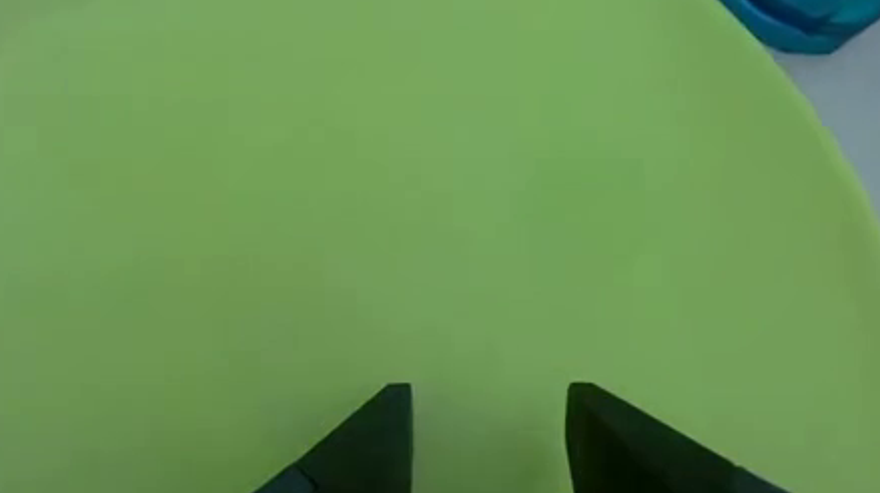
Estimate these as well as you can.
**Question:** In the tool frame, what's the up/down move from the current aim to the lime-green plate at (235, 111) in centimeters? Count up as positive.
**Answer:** 4.5

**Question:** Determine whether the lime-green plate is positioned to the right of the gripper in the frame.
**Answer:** No.

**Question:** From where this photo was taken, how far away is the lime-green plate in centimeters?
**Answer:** 13.1

